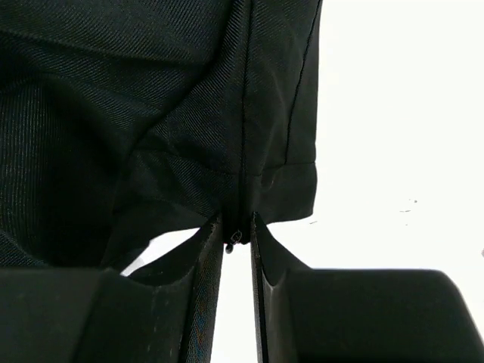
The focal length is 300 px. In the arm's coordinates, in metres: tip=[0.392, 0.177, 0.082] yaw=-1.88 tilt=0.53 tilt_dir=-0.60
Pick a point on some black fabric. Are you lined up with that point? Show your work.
Black fabric: pixel (155, 115)
Where the gripper would land: (237, 217)
Offset right in the picture ≈ -0.040 m
Offset up in the picture ≈ 0.047 m
Picture right, in the arm's axes = (cos(yaw), sin(yaw)) = (cos(-1.88), sin(-1.88)) = (-0.304, -0.953)
Picture up, in the arm's axes = (-sin(yaw), cos(yaw)) = (0.953, -0.304)
Move = offset right × picture right + offset up × picture up = -0.040 × (-0.304, -0.953) + 0.047 × (0.953, -0.304) = (0.057, 0.024) m
Target = tip + move = (0.392, 0.177) + (0.057, 0.024) = (0.449, 0.201) m
Length of the move = √(0.057² + 0.024²) = 0.062 m
Lined up (within 0.02 m)? 0.062 ≥ 0.02, so no
